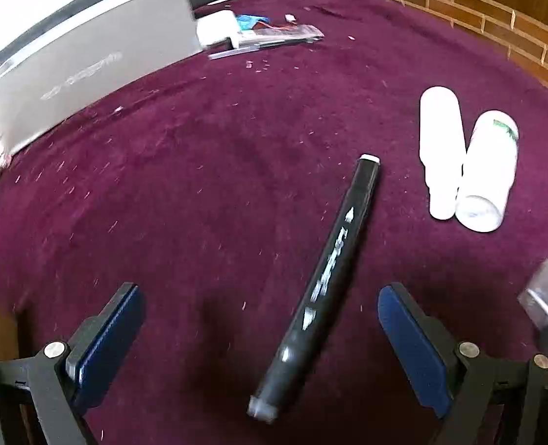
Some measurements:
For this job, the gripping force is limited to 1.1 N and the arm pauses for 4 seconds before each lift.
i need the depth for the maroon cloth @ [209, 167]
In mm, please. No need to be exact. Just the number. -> 202
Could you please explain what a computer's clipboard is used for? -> It temporarily holds copied or cut data so that it can be pasted elsewhere.
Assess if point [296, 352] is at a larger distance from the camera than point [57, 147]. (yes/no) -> No.
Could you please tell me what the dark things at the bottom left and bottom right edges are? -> The gripper's fingers
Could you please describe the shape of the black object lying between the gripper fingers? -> Long, thin and straight
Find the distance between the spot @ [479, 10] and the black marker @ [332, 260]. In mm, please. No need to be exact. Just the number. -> 894
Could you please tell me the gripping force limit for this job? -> The gripping force is limited to 1.1 N.
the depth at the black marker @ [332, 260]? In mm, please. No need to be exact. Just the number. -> 139
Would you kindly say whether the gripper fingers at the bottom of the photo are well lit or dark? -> Mostly dark
